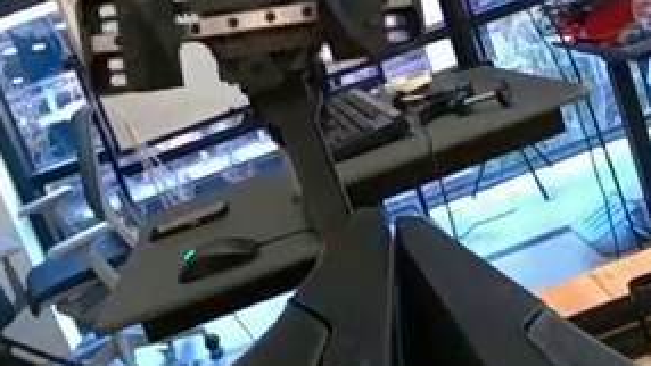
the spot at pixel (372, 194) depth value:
1.1 m.
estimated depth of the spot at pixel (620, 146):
3.2 m.
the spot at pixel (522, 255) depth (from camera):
2.9 m.
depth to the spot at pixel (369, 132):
1.1 m.
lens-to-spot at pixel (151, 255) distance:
1.3 m.
